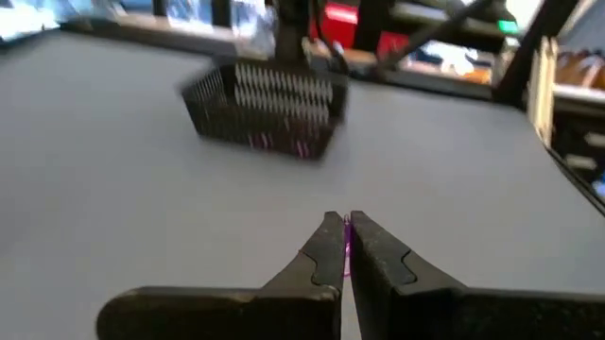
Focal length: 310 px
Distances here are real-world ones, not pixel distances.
[INFO] est. distance the point at 45,208 to the point at 62,322: 9.5 centimeters.
[INFO] the point at 123,246 or the point at 95,302 farther away: The point at 123,246.
[INFO] true distance the point at 532,240 to the point at 21,78: 55.4 centimeters.
[INFO] true distance the point at 71,297 to the point at 95,302: 1.4 centimeters.
